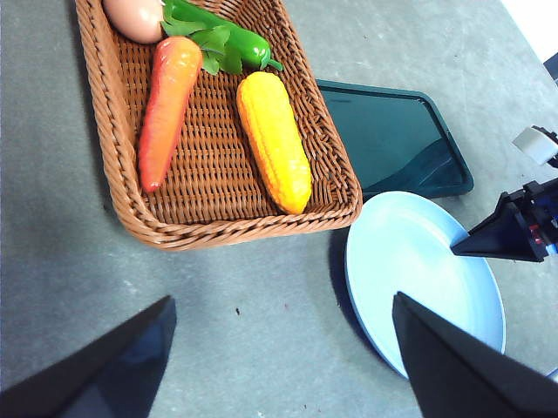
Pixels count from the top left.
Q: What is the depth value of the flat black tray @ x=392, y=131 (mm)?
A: 514 mm.
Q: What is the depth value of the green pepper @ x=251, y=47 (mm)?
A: 378 mm.
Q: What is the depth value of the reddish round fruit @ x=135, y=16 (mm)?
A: 338 mm.
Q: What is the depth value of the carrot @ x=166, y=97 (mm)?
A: 314 mm.
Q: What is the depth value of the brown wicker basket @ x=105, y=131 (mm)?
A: 253 mm.
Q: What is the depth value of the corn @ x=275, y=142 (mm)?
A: 333 mm.
